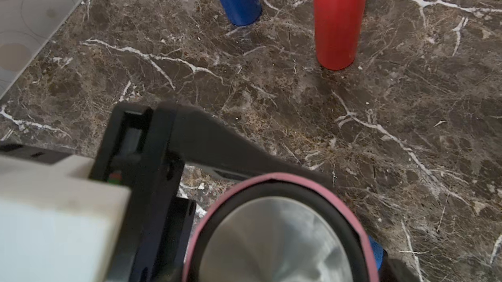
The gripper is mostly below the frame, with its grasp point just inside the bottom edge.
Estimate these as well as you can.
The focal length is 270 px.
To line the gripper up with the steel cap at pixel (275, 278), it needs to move 0.3 centimeters to the left.
